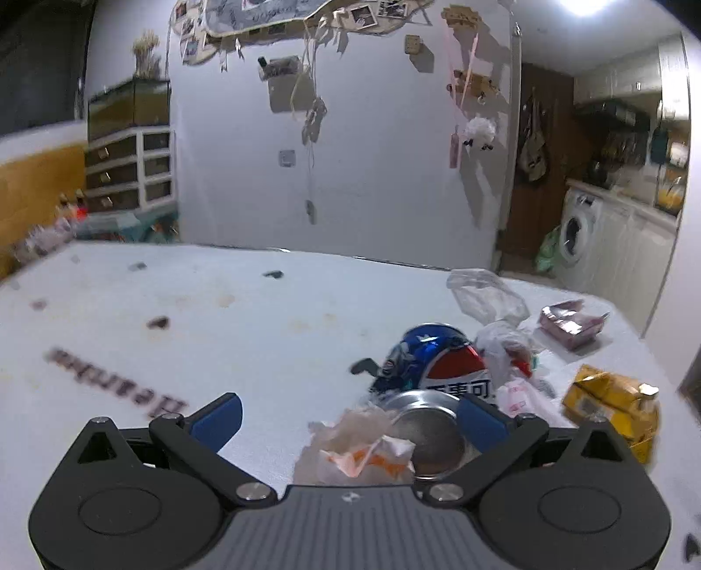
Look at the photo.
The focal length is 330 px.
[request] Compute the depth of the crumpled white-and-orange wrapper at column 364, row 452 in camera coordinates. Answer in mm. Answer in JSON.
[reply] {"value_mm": 137}
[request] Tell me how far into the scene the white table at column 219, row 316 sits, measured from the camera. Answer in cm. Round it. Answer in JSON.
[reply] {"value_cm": 34}
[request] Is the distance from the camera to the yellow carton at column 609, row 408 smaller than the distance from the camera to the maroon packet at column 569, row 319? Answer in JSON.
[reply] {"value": true}
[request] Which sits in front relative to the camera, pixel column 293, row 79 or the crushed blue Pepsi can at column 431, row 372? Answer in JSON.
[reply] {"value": "crushed blue Pepsi can at column 431, row 372"}
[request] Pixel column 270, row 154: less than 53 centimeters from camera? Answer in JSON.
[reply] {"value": false}
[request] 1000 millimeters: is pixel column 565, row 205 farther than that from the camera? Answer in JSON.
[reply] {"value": true}
